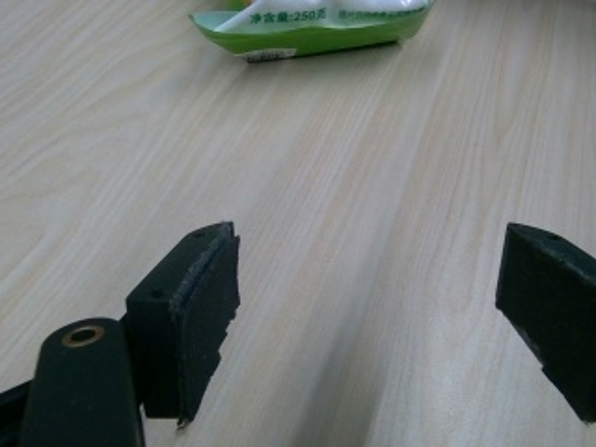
[request] Give a pixel on the bag, and its distance along the optical axis in meters.
[reply] 311,25, 0.201 metres
[request] the depth at the point at 243,25?
[reply] 0.195 metres
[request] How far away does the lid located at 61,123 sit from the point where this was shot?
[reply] Not in view
[request] Camera distance of the point at 226,397?
[reply] 0.137 metres
